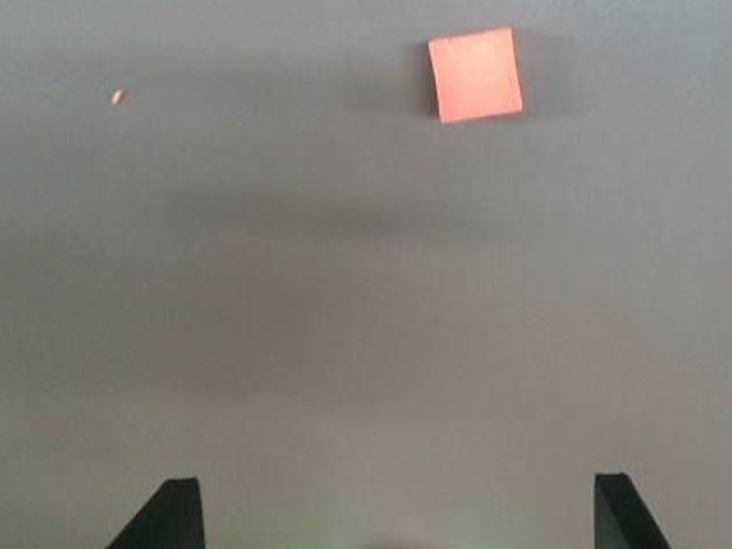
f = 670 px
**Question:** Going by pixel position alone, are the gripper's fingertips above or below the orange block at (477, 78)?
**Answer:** Below.

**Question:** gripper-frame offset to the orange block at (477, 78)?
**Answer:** 0.041 m right / 0.146 m up / 0.371 m forward.

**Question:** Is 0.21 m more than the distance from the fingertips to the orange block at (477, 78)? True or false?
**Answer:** False.

